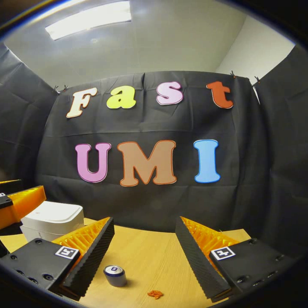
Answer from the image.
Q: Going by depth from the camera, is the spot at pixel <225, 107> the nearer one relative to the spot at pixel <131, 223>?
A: No
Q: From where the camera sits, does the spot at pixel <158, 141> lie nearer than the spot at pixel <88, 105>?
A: Yes
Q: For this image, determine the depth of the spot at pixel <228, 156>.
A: Its depth is about 78.6 centimetres.
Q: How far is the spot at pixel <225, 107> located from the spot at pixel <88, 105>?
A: 107.1 centimetres or so.
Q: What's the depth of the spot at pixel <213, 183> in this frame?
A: I'd estimate 76.0 centimetres.
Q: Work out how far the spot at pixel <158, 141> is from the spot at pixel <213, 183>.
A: Just about 43.2 centimetres.
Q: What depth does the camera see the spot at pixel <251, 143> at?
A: Around 78.2 centimetres.
